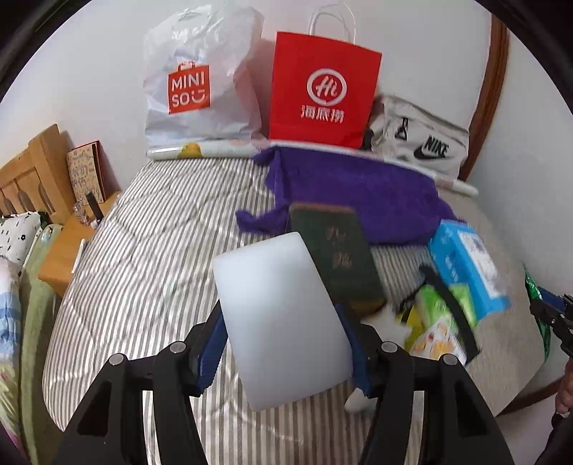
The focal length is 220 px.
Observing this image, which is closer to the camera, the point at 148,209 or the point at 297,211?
the point at 297,211

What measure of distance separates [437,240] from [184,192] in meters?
0.411

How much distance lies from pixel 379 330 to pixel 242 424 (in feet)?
0.468

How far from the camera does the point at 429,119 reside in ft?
1.316

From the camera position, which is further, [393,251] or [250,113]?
[250,113]

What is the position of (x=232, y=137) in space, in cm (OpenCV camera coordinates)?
(-10.1, -22.4, 39.3)

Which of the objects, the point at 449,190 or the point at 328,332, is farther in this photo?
the point at 449,190

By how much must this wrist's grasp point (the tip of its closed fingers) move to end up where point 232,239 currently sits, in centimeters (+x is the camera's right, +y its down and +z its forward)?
(-6.4, -4.6, 14.5)

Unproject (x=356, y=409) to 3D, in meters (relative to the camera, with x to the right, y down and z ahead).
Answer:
(0.067, 0.148, 0.153)

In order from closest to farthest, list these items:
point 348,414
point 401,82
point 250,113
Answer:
point 348,414 → point 250,113 → point 401,82

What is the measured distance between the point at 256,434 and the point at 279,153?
39.8cm

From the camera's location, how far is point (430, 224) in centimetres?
29.4

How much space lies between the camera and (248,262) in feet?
0.380

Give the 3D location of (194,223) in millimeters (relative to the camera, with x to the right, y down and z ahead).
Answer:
(-122, -34, 287)

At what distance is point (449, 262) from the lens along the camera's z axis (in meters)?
0.249

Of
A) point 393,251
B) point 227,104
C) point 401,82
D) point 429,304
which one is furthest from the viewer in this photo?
point 401,82

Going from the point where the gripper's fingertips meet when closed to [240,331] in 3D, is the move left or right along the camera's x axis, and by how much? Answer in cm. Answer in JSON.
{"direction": "left", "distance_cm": 2.0}

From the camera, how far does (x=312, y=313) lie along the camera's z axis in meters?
0.105

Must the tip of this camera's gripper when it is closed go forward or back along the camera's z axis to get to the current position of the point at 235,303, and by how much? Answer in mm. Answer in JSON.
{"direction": "back", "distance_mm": 26}

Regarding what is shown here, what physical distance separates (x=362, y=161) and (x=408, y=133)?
176 millimetres

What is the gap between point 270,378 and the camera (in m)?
0.087

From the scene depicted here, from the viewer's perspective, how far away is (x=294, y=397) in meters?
0.084

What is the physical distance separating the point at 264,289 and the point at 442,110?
2.613ft

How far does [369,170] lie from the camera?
40.9 cm

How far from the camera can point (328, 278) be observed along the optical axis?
17.4 centimetres

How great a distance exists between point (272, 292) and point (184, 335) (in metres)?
0.136

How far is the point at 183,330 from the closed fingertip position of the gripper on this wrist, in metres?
0.124
